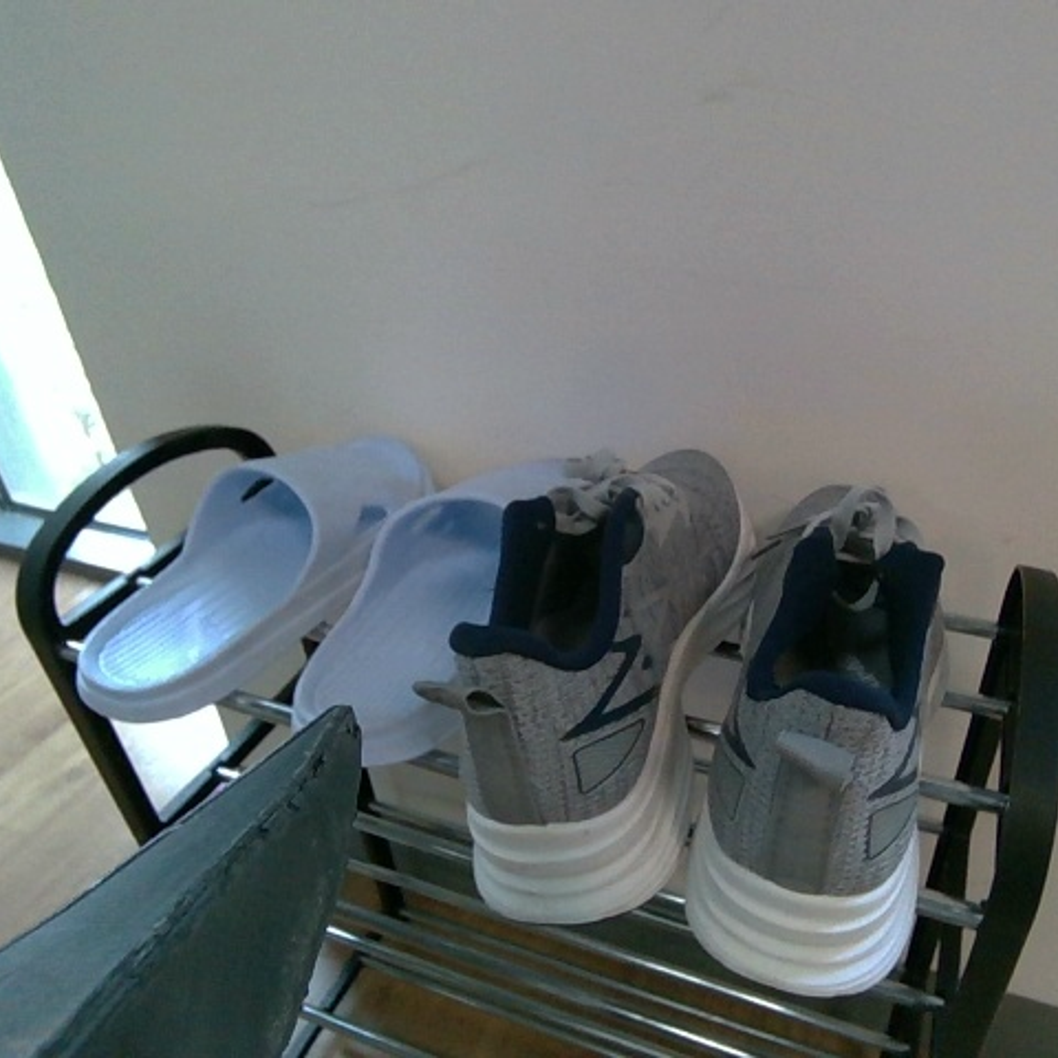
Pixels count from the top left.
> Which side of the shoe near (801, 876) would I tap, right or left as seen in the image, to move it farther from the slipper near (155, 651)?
Left
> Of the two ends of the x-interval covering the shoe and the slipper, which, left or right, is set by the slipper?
Left
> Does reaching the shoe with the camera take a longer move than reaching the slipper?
No
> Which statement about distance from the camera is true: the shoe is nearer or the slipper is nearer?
The shoe is nearer
